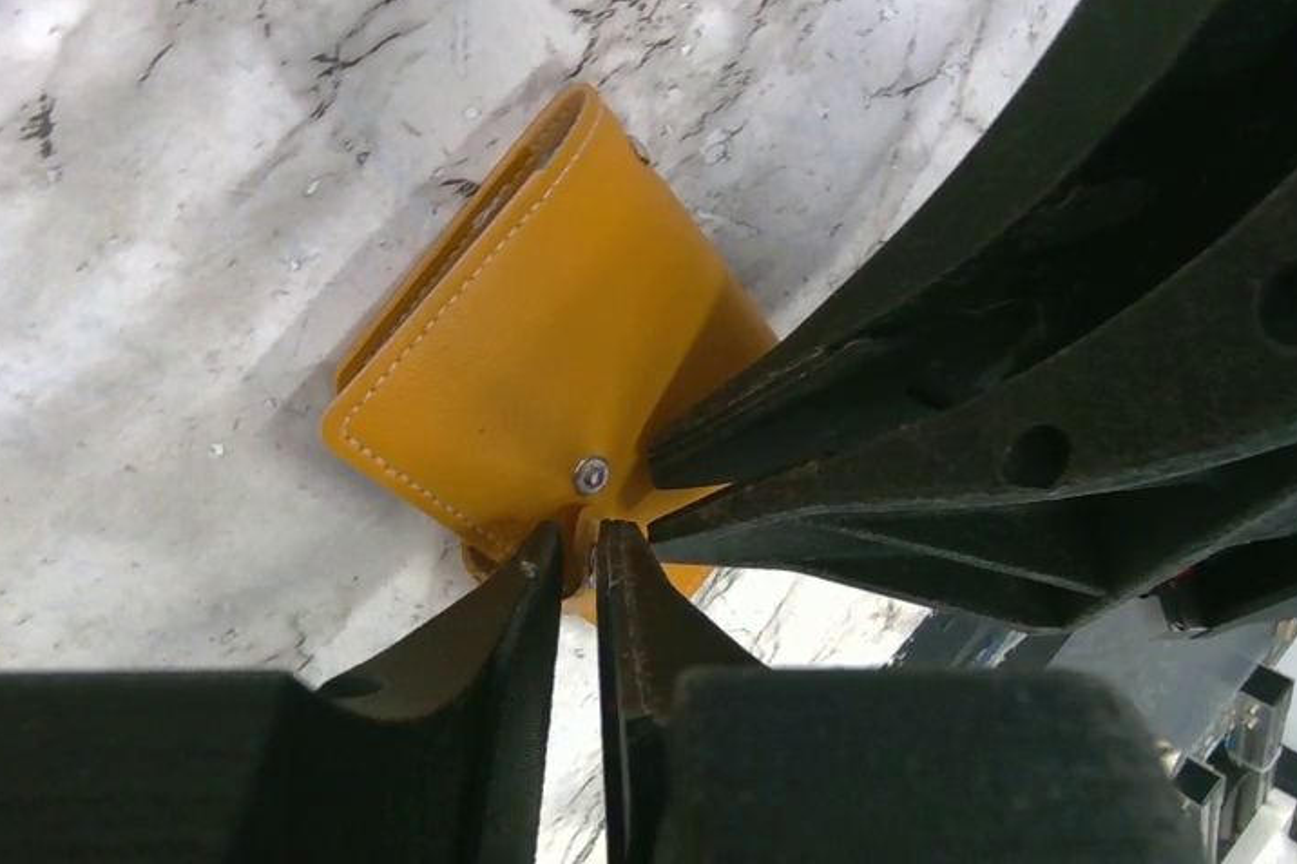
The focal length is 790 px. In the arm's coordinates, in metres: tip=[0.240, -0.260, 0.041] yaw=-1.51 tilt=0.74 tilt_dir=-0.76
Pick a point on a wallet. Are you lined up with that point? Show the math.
Wallet: at (566, 321)
Going straight down, the gripper lands at: (551, 513)
Error right in the picture: about 0.003 m
Error up in the picture: about 0.040 m
Picture right, in the arm's axes = (cos(yaw), sin(yaw)) = (cos(-1.51), sin(-1.51)) = (0.061, -0.998)
Picture up, in the arm's axes = (-sin(yaw), cos(yaw)) = (0.998, 0.061)
Move = error right * picture right + error up * picture up = 0.003 * (0.061, -0.998) + 0.040 * (0.998, 0.061) = (0.040, -0.001) m
New position = tip + move = (0.240, -0.260) + (0.040, -0.001) = (0.280, -0.261) m
Distance to move = sqrt(0.040^2 + (-0.001)^2) = 0.040 m
Lined up (within 0.02 m)? 0.040 >= 0.02, so no
